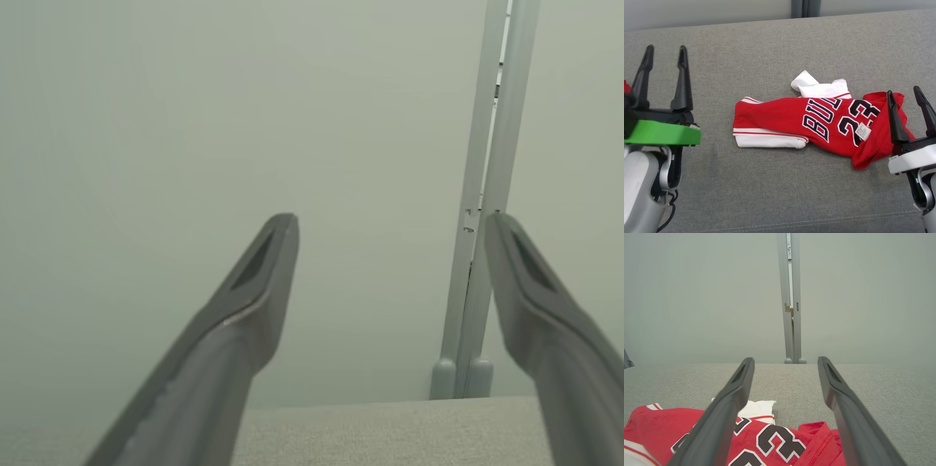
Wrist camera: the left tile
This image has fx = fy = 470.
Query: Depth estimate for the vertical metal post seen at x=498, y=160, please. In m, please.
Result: Approximately 0.668m.
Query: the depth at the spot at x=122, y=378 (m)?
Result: Maybe 0.736m.
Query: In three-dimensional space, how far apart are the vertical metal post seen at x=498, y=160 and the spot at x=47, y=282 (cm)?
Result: Looks like 65.6cm.
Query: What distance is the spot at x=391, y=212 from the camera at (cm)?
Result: The spot at x=391, y=212 sits about 68.2cm away.
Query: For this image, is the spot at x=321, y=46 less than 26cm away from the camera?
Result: no
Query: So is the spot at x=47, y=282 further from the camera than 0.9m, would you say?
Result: no
